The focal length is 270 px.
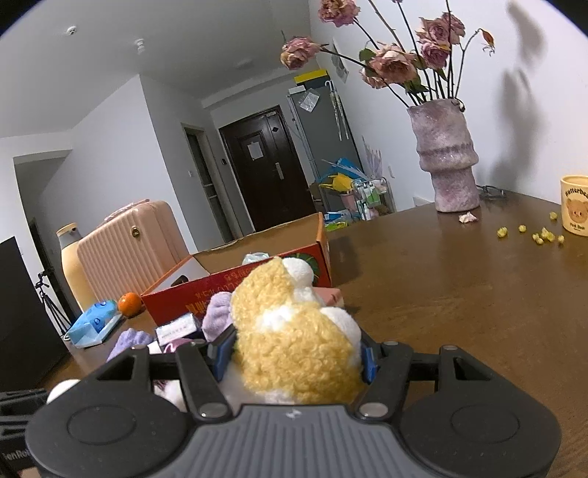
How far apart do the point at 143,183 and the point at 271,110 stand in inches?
109.31

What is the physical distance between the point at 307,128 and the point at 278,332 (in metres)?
3.110

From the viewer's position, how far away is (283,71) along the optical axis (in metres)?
3.741

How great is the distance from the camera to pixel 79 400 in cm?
4.6

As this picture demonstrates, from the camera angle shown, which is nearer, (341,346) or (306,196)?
(341,346)

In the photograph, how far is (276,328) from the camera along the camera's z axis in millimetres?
105

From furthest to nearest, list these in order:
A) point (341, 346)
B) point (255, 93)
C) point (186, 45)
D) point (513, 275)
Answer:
point (255, 93) → point (186, 45) → point (513, 275) → point (341, 346)

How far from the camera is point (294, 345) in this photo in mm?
98

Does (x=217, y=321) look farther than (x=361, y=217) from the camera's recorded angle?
No

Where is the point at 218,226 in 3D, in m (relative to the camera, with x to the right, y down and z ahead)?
(-1.070, -0.547, 3.699)

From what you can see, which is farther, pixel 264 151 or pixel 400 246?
pixel 264 151

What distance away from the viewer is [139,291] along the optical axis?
63.4 centimetres

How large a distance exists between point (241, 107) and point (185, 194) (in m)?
2.414

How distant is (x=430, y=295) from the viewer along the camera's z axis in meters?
0.285

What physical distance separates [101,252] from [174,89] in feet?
11.962

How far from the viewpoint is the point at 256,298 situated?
0.131 metres

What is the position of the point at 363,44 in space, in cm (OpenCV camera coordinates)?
(38.9, -125.7, 114.1)

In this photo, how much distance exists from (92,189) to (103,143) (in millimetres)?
605

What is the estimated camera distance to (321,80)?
103.00 inches

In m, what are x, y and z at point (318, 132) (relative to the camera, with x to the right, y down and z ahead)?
(0.264, -1.481, 2.802)

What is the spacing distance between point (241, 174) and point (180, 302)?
470.0cm

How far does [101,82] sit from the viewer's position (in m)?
1.892

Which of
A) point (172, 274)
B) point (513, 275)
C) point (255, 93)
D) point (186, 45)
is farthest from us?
point (255, 93)
